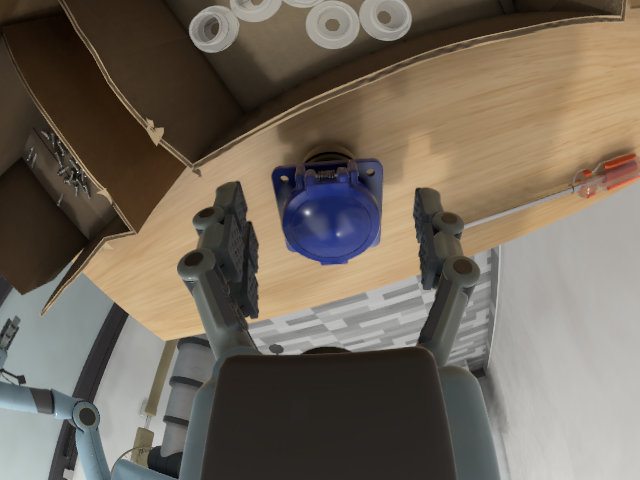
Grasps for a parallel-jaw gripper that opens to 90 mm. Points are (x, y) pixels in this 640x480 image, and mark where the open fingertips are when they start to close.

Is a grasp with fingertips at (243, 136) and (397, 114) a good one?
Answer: No

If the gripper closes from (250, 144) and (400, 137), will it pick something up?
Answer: No

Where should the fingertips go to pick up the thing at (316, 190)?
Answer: [[262, 200], [397, 194]]

